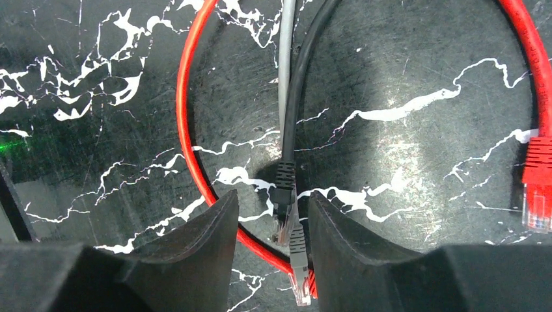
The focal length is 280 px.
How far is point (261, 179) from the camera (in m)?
0.170
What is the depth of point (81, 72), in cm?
18.8
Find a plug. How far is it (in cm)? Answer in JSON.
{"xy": [537, 171], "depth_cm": 12.6}
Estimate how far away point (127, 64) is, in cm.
17.8
